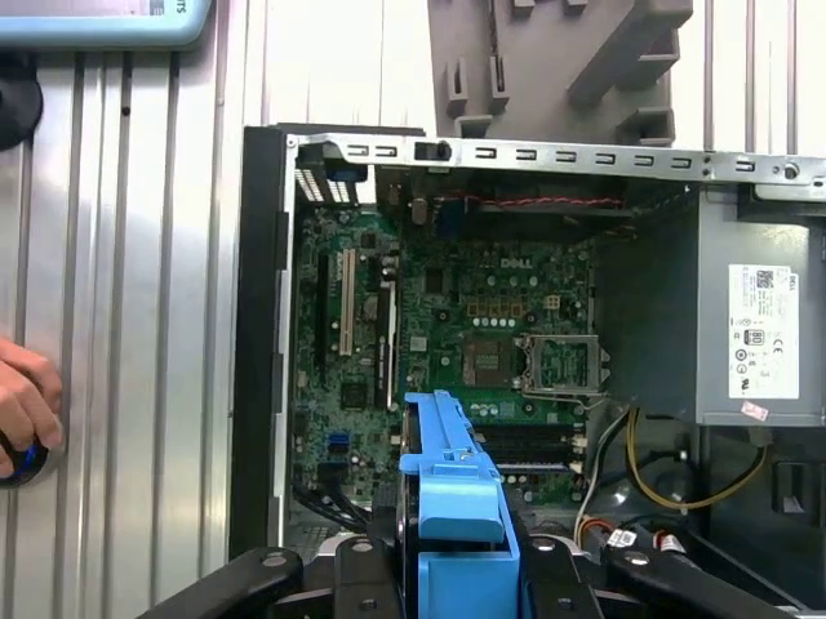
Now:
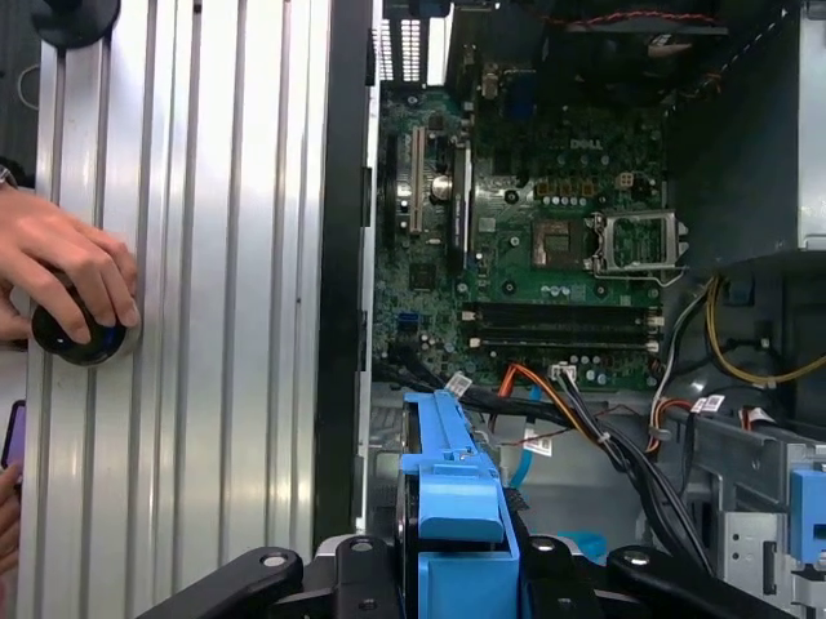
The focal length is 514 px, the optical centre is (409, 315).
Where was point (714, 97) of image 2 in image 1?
[632, 238]
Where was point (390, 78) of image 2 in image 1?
[320, 199]
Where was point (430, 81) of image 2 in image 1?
[361, 201]
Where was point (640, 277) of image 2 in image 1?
[566, 399]
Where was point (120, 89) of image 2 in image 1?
[43, 195]
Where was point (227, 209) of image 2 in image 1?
[157, 321]
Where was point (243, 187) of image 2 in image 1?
[173, 299]
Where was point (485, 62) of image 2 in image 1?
[413, 191]
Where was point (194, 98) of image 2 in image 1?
[121, 206]
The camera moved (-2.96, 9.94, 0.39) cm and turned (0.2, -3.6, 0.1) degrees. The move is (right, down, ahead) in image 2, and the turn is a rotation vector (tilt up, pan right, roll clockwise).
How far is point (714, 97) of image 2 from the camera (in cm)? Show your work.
Same point in image 1: (632, 238)
Lens distortion: small
With the camera's turn undone = (632, 238) rotated by (-0.2, 3.6, -0.1) degrees = (671, 237)
Disparity in y = 237 − 97 = 140 px
Pixels from centre = 237 − 315 = -78 px
Depth = (focal length × move down − pixels from centre × move ahead) ÷ disparity = (514 × 9.94 − (-78) × 0.39) ÷ 140 = (5109.16 − (-30.42)) ÷ 140 = 5139.58 ÷ 140 = 36.7 cm
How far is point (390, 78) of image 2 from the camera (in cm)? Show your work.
Same point in image 1: (320, 199)
Lens distortion: small
With the camera's turn undone = (320, 199) rotated by (-0.2, 3.6, -0.1) degrees = (353, 202)
Disparity in y = 202 − 78 = 124 px
Pixels from centre = 202 − 315 = -113 px
Depth = (focal length × move down − pixels from centre × move ahead) ÷ disparity = (514 × 9.94 − (-113) × 0.39) ÷ 124 = (5109.16 − (-44.07)) ÷ 124 = 5153.23 ÷ 124 = 41.6 cm
